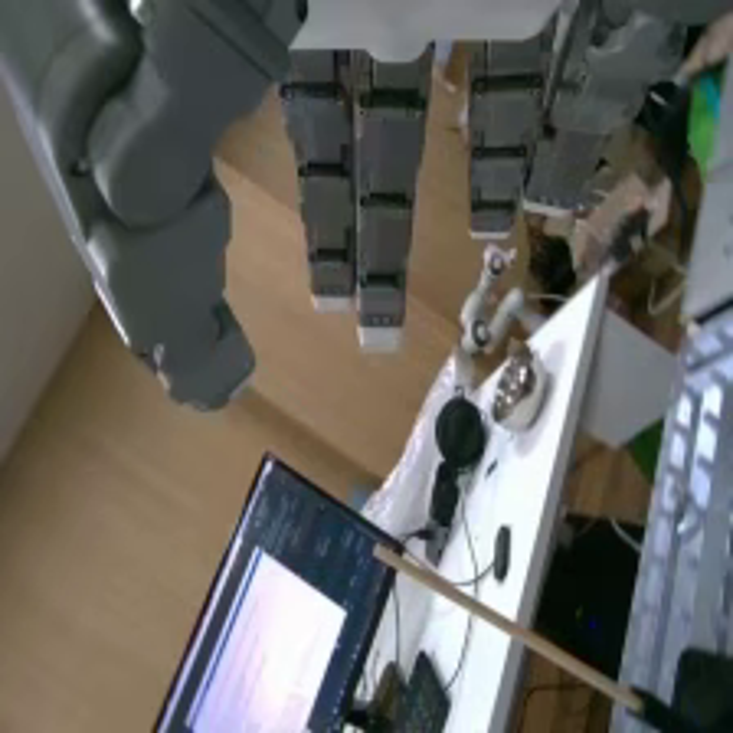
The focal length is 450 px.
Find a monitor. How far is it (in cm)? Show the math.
Position in the image: (283, 636)
Endpoints: (212, 593), (364, 654)
Size in the image = sqrt((364 - 212)^2 + (654 - 593)^2) = 164 px
Actual size ≈ 31.6 cm
Depth = focal length * actual size / size in the image = 450 * 31.6 / 164 = 86.7 cm
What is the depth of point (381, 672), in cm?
101.8
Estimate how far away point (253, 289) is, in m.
2.639
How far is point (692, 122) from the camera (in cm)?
156.8
